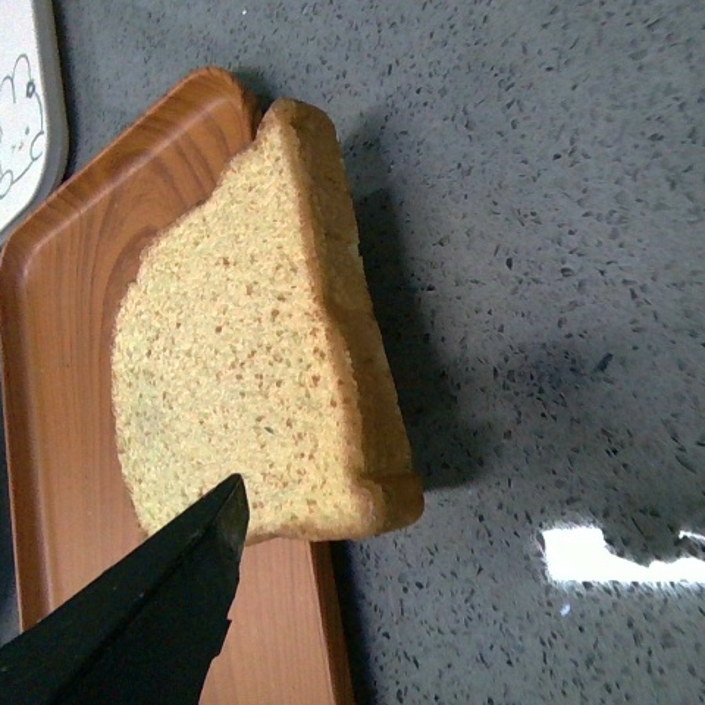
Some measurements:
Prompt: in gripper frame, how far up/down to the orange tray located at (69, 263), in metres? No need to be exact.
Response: 0.04 down

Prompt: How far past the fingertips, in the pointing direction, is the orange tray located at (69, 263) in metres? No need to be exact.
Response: 0.20

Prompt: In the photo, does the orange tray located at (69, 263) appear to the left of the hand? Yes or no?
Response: yes

